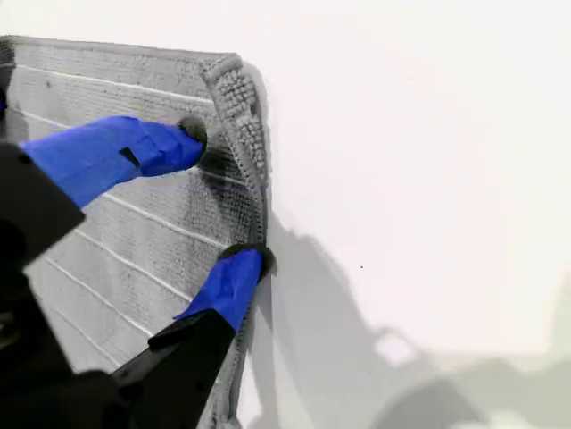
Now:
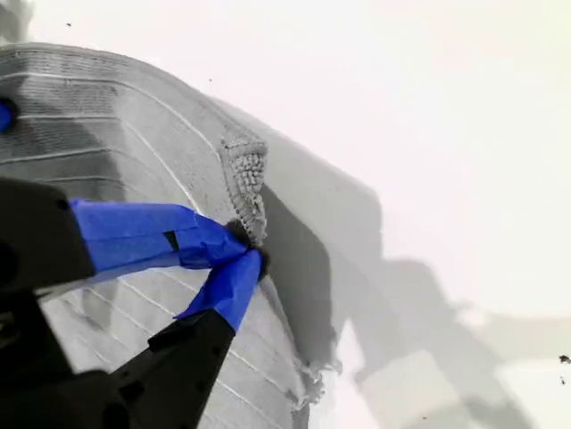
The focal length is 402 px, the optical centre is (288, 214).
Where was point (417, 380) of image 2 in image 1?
out of view
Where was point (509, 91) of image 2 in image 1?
out of view
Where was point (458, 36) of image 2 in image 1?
out of view
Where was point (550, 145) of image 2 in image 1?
out of view
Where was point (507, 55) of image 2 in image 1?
out of view
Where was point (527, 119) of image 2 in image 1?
out of view
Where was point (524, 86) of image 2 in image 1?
out of view
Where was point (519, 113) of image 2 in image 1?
out of view
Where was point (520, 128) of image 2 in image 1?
out of view
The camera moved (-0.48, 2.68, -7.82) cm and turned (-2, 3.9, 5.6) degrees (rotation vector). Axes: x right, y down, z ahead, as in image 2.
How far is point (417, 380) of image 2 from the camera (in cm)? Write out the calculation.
In image 1: out of view, so can't triangulate
Estimated depth ≈ 17.9 cm
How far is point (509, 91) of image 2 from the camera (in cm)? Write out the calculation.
In image 1: out of view, so can't triangulate
Estimated depth ≈ 14.3 cm
